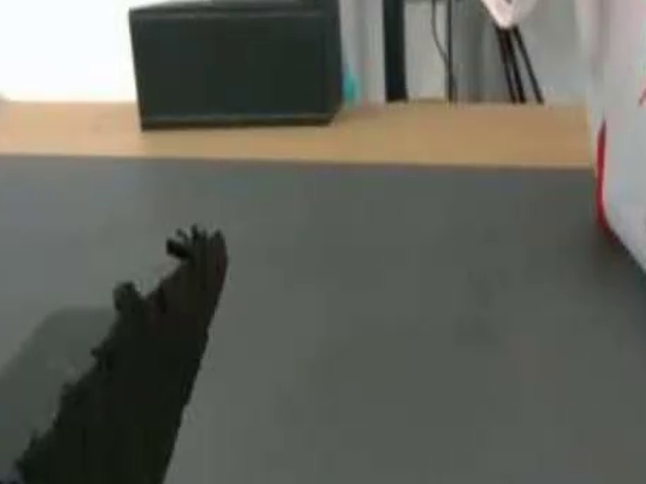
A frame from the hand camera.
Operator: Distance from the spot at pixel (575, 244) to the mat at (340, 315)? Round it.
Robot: 15 cm.
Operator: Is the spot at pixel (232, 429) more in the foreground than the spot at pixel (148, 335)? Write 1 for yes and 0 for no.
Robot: 0
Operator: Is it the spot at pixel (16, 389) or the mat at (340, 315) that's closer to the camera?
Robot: The spot at pixel (16, 389).
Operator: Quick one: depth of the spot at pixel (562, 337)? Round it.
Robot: 32 cm.
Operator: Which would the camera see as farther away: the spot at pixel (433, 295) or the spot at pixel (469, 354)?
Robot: The spot at pixel (433, 295).
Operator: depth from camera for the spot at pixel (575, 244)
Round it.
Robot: 41 cm.
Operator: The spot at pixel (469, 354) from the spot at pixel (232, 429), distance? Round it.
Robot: 11 cm.
